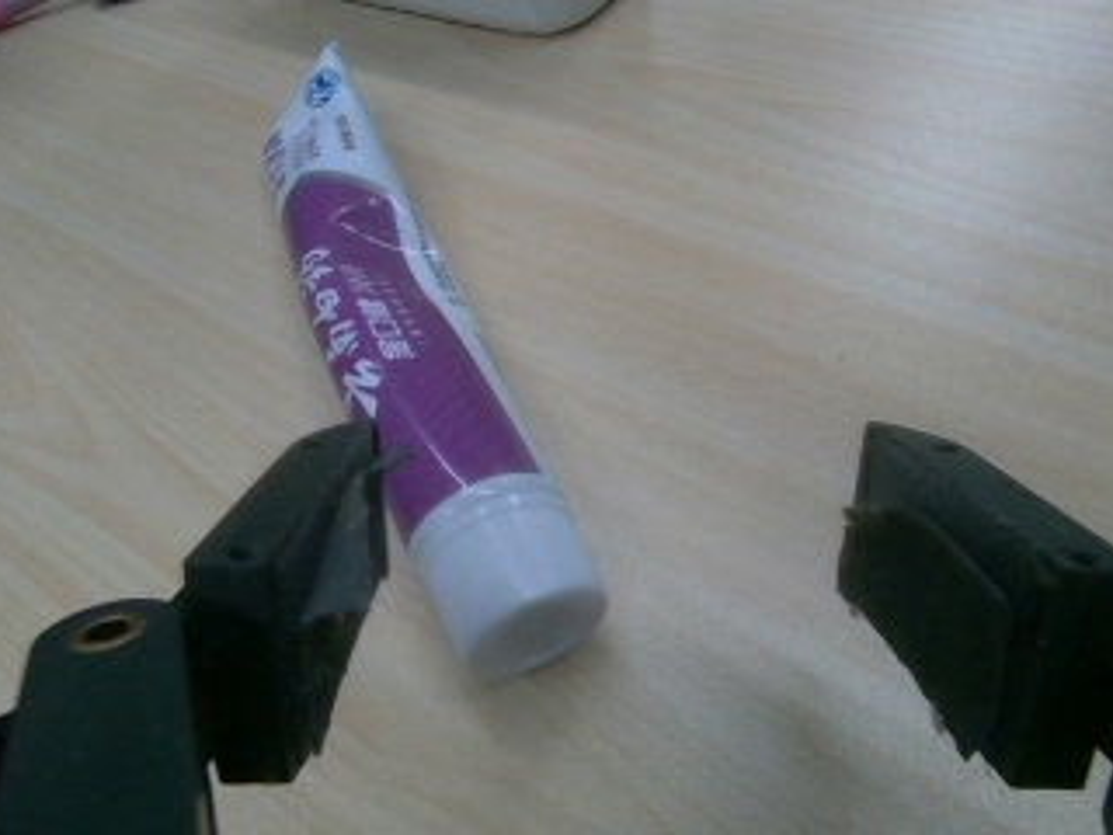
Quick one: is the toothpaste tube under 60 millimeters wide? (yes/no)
yes
